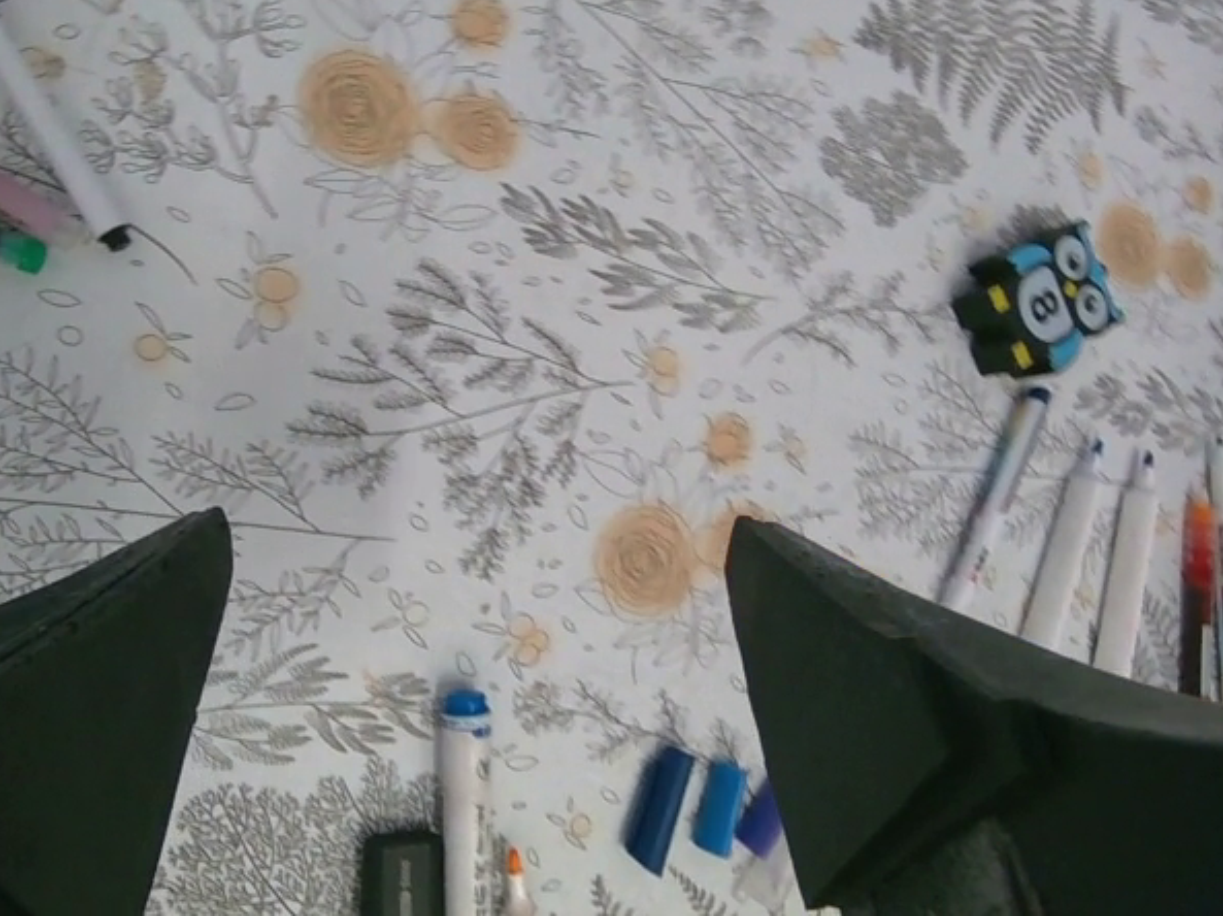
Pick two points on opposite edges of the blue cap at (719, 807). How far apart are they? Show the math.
Real size ≈ 3.1 cm
Edge pixels: (709, 851), (731, 763)
Apparent size = √((731 - 709)² + (851 - 763)²) = 91 px
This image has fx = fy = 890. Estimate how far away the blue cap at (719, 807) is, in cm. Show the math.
Depth = focal length × real size / apparent size = 890 × 3.1 / 91 = 30.3 cm
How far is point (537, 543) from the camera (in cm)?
30.2
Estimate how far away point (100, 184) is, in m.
0.258
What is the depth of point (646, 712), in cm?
31.2
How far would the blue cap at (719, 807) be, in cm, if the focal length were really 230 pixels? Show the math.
Depth = focal length × real size / apparent size = 230 × 3.1 / 91 = 7.8 cm
